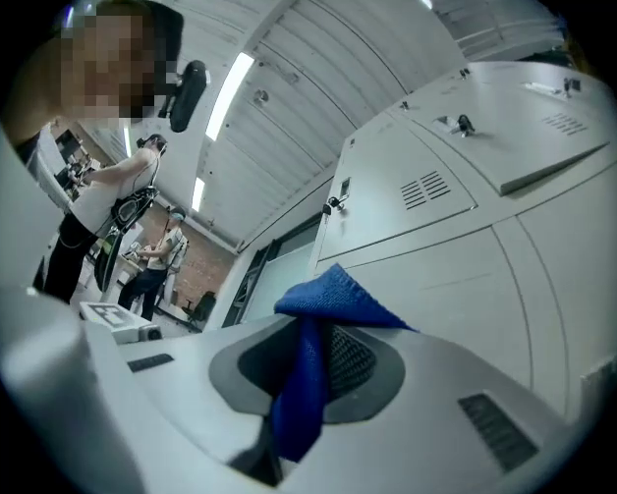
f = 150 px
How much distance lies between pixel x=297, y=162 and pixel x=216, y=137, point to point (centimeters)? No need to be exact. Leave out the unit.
131
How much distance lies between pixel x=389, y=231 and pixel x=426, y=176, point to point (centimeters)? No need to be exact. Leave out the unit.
12
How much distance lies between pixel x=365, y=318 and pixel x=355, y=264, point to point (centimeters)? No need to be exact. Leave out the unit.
15
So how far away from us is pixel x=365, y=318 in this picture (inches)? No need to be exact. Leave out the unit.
3
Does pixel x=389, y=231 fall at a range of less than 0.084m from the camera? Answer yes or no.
no
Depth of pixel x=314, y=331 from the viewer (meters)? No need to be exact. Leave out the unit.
0.09
